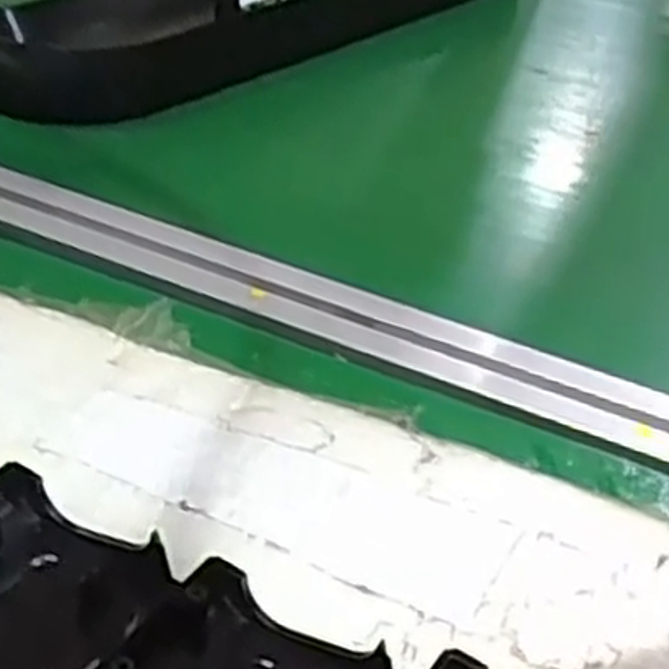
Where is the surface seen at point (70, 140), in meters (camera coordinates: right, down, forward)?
(-0.138, -0.101, 0.586)

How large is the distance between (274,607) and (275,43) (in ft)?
1.362

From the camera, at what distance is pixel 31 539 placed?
1.103 feet

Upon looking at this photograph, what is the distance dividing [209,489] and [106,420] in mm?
49

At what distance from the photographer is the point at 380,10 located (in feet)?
2.388

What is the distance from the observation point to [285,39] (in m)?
0.668

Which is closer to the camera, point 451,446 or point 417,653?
point 417,653

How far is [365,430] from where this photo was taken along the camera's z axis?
0.399 m

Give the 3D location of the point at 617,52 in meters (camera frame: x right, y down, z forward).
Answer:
(0.188, -0.187, 0.747)

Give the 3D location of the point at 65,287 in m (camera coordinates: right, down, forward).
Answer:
(-0.113, -0.020, 0.473)

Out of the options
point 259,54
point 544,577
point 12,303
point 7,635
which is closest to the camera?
point 7,635

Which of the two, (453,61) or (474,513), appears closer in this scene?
(474,513)

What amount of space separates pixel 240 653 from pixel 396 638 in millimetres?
46

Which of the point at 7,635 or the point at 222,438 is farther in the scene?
the point at 222,438

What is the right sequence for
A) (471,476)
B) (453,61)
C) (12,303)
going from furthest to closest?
1. (453,61)
2. (12,303)
3. (471,476)

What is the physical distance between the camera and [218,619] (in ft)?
1.046

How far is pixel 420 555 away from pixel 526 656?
4.7cm

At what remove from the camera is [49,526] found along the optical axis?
0.339m

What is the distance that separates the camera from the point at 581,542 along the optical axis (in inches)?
14.24

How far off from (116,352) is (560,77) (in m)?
0.401

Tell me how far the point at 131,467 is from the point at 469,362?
14.9cm

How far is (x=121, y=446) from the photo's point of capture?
378mm

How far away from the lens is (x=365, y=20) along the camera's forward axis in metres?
0.717
